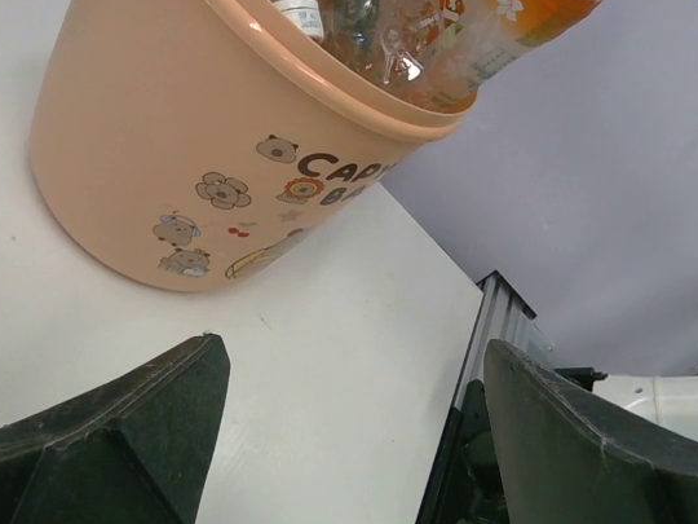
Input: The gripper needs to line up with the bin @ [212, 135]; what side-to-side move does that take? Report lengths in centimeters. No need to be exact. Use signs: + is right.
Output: -8
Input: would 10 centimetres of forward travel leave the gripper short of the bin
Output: Yes.
